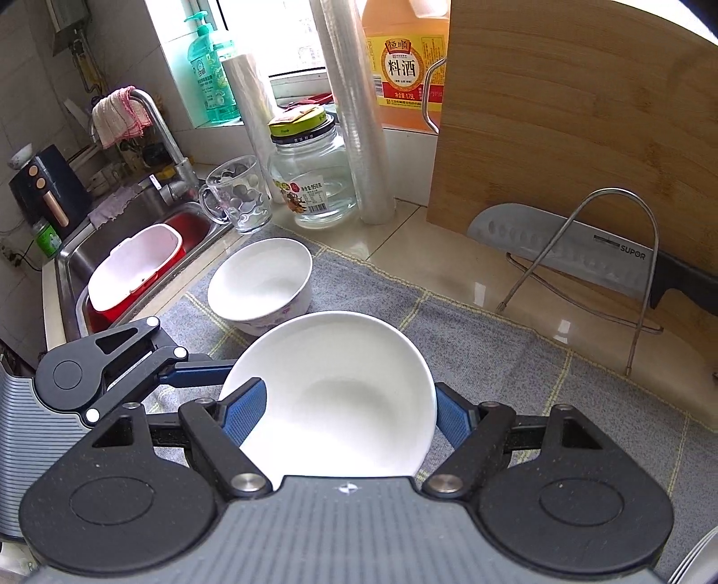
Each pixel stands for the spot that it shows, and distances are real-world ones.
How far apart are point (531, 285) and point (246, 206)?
372mm

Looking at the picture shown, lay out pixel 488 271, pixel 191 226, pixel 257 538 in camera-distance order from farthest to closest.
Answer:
pixel 191 226 > pixel 488 271 > pixel 257 538

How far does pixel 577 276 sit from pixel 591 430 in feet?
0.690

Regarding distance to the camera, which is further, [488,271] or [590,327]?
[488,271]

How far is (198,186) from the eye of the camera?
61.0 cm

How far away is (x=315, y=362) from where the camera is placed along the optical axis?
16.5 centimetres

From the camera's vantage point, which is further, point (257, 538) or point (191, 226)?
point (191, 226)

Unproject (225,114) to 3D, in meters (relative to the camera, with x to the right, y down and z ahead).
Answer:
(-0.268, -0.430, 0.616)

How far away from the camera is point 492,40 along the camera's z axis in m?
0.191

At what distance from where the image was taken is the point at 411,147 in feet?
1.216

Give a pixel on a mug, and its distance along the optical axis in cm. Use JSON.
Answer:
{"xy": [238, 198], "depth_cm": 42.1}

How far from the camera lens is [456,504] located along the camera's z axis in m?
0.051

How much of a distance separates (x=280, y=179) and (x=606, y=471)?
1.374 ft

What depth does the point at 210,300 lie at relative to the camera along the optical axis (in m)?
0.303

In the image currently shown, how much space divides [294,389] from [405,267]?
232 mm

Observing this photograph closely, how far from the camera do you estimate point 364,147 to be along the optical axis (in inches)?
13.61

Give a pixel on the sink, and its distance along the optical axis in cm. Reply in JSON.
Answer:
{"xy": [102, 238], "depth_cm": 78.1}

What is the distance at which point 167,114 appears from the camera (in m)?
0.702

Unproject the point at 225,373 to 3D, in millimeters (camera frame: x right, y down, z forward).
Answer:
(-62, 34, 164)
